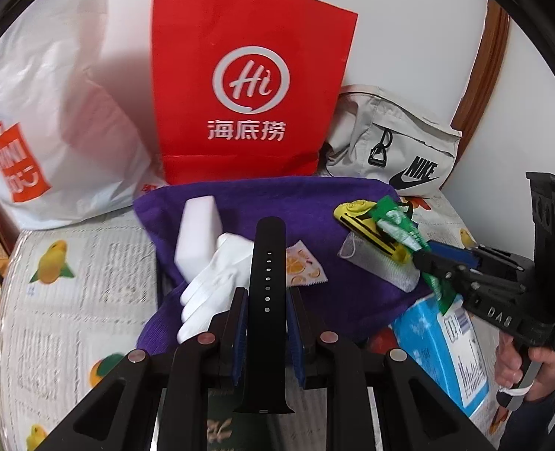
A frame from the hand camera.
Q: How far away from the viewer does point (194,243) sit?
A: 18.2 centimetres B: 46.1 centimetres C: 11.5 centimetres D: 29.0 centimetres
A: A: 18.2 centimetres
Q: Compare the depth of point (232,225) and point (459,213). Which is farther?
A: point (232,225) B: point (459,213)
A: B: point (459,213)
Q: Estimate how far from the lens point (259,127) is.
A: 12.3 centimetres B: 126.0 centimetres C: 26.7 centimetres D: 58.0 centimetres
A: C: 26.7 centimetres
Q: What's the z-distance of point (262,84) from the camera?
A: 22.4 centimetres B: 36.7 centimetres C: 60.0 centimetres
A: A: 22.4 centimetres
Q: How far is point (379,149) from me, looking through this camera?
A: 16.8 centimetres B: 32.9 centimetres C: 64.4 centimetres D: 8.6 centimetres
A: B: 32.9 centimetres
